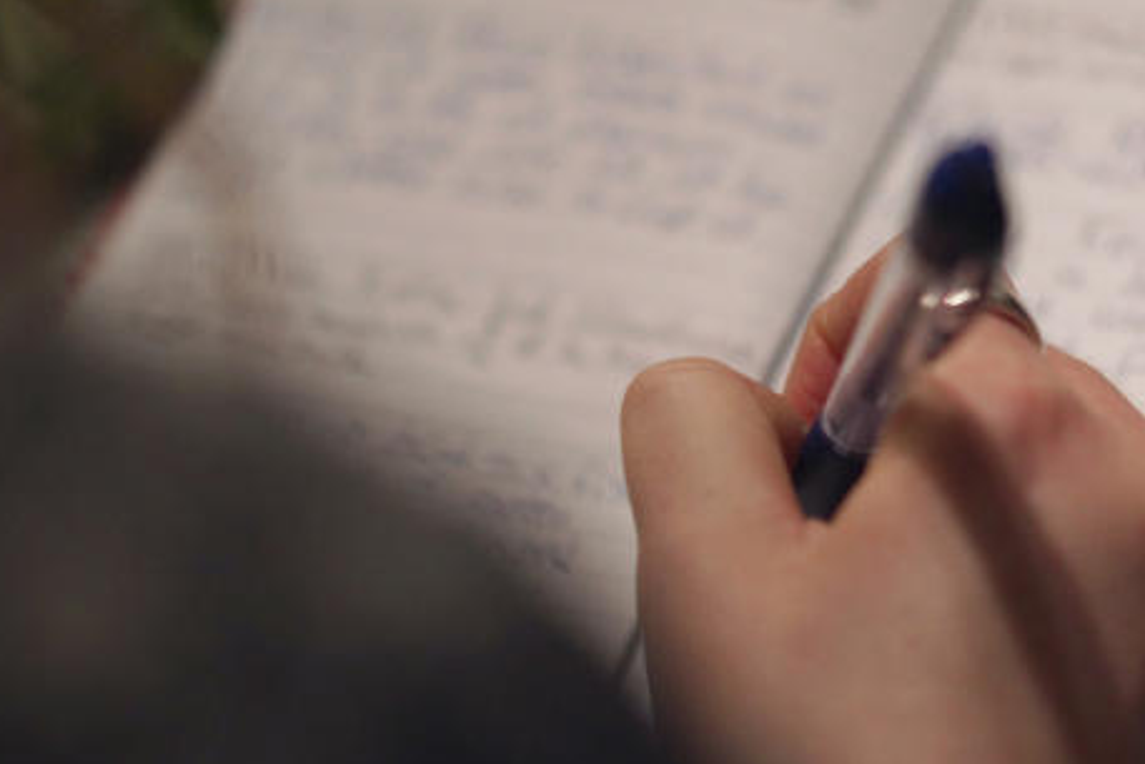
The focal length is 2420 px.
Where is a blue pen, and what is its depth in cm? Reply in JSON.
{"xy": [908, 321], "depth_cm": 35.0}
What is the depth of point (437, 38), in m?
0.530
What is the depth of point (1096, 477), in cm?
33.5
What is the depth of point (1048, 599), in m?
0.326
